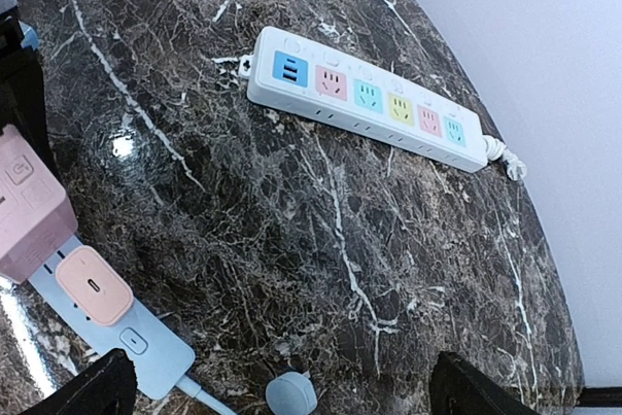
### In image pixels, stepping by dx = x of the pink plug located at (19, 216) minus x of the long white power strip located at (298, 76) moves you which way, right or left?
left

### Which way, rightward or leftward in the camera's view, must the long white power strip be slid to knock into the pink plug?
leftward

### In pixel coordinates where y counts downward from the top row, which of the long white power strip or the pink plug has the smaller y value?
the long white power strip

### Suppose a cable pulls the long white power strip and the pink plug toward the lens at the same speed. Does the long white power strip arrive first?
no

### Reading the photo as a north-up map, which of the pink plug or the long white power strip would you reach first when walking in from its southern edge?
the pink plug

